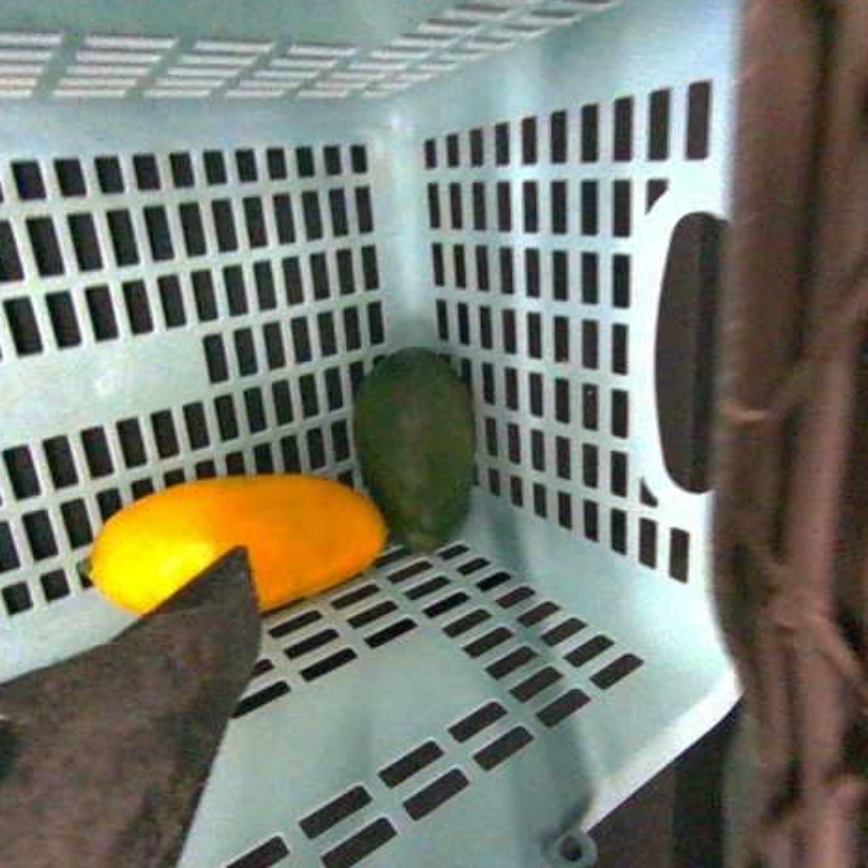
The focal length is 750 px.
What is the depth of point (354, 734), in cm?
26.5
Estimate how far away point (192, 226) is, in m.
0.299
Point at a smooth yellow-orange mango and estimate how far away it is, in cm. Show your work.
Pixel: (308, 531)
Edges: (95, 545), (384, 541)
Span in pixels = √((384 - 95)² + (545 - 541)²) = 289 px
Physical span ≈ 11.8 cm
Depth = focal length · physical span / span in pixels = 750 · 11.8 / 289 = 30.6 cm
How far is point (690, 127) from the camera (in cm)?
24.6
